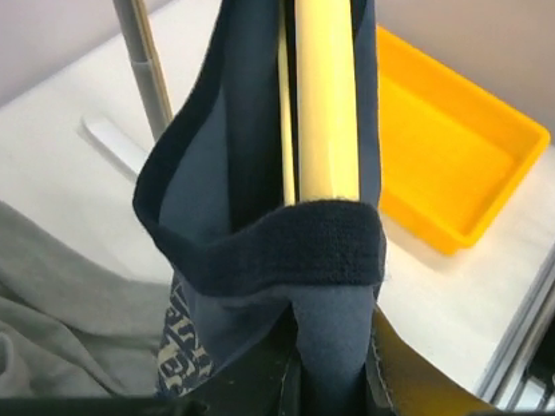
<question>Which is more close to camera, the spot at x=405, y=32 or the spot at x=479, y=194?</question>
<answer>the spot at x=479, y=194</answer>
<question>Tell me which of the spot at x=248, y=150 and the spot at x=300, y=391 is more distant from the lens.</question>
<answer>the spot at x=248, y=150</answer>
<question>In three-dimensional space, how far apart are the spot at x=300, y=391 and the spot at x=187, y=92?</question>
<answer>approx. 0.740 metres</answer>
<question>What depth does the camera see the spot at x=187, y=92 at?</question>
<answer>approx. 0.790 metres</answer>
